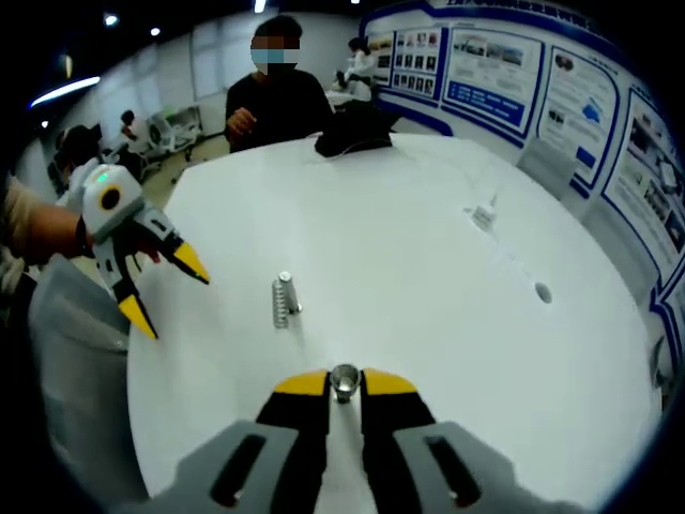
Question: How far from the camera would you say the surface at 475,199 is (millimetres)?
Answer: About 416 mm.

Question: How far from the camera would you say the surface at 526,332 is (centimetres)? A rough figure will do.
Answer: I'd estimate 21 cm.

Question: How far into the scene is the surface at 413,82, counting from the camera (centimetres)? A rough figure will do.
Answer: 223 cm from the camera.

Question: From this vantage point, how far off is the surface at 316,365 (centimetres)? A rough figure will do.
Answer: Roughly 19 cm from the viewpoint.

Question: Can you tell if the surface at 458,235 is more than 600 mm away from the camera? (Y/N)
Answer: N

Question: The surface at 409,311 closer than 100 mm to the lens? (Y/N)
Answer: N

